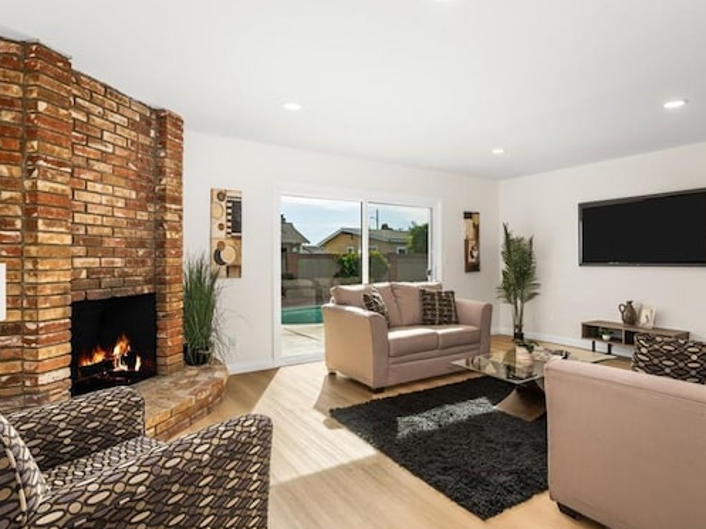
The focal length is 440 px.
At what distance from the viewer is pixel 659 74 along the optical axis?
266 cm

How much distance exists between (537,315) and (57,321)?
5.37 m

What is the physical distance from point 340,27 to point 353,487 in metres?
2.32

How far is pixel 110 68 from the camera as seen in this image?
9.20 ft

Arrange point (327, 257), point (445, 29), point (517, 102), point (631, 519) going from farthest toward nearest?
point (327, 257) > point (517, 102) > point (445, 29) > point (631, 519)

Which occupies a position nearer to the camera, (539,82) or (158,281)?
(539,82)

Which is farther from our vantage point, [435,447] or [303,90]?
[303,90]

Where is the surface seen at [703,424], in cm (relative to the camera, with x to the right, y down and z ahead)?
(116, 53, 139)

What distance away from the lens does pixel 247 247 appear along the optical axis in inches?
176

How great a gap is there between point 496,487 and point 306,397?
1.84 m

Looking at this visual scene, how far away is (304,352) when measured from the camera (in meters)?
4.92

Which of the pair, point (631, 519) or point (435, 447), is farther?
point (435, 447)

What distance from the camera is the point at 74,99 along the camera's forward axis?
2.84 metres

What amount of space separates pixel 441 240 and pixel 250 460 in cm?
487

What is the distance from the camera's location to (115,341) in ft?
10.9

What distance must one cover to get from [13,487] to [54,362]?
1937 millimetres

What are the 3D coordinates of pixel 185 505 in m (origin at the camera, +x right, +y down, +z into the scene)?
(-0.45, 0.65, 1.22)

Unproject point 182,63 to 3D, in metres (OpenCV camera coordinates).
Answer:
(-1.02, -1.21, 2.69)

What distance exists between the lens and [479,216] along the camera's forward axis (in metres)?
6.26

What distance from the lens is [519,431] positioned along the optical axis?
2.77 meters

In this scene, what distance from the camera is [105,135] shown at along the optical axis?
122 inches

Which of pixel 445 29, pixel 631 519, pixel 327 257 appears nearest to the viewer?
pixel 631 519

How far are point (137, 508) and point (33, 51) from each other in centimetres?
252
